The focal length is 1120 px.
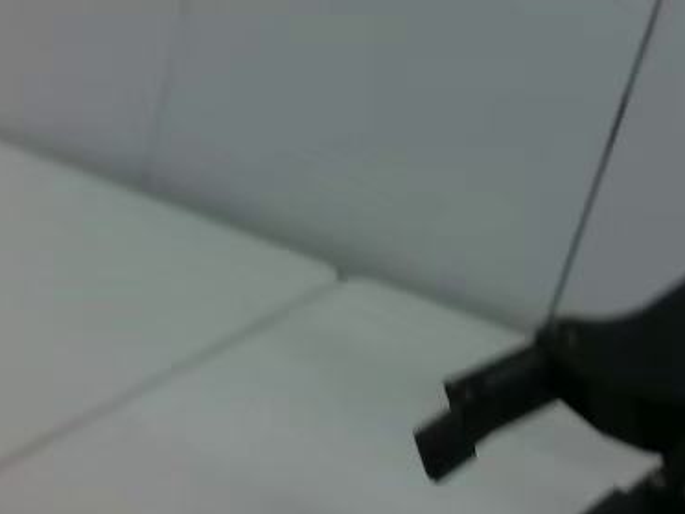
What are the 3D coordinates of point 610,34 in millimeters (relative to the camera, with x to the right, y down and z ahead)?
(195, -164, 835)

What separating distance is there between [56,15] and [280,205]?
26.1 cm

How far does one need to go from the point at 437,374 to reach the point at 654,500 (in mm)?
395

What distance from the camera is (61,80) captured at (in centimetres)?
98.5

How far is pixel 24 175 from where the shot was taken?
0.94 m

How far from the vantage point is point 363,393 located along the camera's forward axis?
0.71m

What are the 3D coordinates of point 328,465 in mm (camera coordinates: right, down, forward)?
(-8, 113, 612)

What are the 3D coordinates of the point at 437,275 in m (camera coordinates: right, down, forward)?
(0.077, 0.015, 0.919)

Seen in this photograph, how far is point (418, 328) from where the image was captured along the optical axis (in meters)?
0.84

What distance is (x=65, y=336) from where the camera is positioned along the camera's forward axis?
676 mm

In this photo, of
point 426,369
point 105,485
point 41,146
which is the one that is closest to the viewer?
point 105,485

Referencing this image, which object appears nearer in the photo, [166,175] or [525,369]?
[525,369]

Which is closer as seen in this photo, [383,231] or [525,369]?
[525,369]

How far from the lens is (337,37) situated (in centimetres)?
89.8

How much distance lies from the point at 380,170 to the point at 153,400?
1.152 ft

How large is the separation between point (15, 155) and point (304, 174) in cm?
26.9

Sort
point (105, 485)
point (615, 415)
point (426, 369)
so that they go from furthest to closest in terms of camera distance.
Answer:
point (426, 369) → point (105, 485) → point (615, 415)

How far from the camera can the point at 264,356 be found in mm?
723

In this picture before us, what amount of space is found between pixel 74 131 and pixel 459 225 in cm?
35.7

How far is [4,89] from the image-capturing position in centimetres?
100.4

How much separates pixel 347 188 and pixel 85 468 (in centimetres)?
43.3

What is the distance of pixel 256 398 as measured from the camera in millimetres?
663

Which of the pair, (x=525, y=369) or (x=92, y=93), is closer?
(x=525, y=369)
